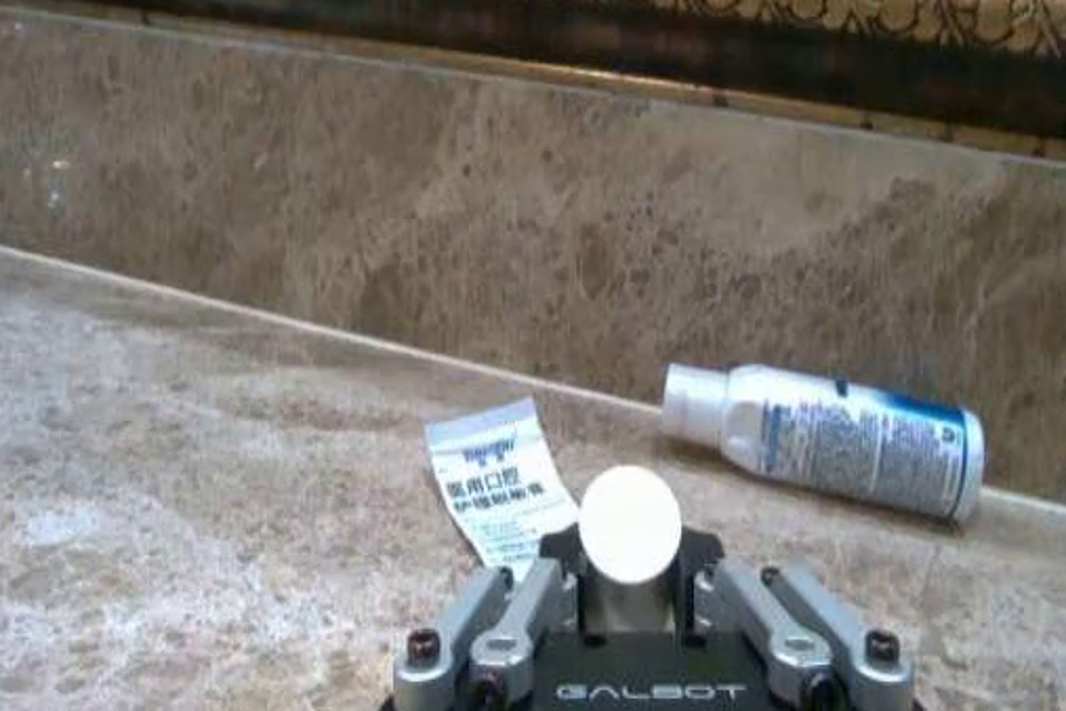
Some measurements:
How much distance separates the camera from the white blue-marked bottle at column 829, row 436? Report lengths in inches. About 12.0 inches.
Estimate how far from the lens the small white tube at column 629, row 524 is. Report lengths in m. About 0.195 meters.
